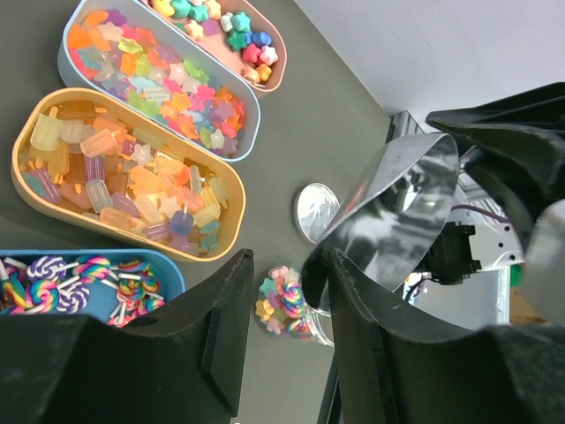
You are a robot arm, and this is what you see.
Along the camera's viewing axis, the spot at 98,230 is 277 millimeters out.
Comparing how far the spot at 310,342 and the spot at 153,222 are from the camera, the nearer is the spot at 153,222.
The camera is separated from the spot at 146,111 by 328 millimeters.
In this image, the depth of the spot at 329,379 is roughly 457 millimeters.
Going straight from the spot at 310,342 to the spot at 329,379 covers 64 millimeters.
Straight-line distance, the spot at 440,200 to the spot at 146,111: 276 millimeters.
